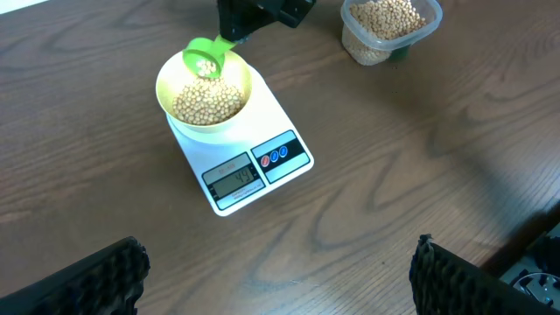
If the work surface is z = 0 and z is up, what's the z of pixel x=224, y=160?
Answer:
approx. 0.8 inches
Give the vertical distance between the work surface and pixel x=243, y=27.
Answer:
approx. 7.4 inches
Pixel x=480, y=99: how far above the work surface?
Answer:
approx. 0.0 inches
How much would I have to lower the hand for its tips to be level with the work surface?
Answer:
approx. 10.9 inches
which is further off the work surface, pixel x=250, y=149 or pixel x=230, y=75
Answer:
pixel x=230, y=75
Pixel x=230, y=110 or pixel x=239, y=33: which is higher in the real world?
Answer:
pixel x=239, y=33
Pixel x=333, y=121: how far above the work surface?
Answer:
approx. 0.0 inches
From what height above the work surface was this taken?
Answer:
approx. 14.8 inches
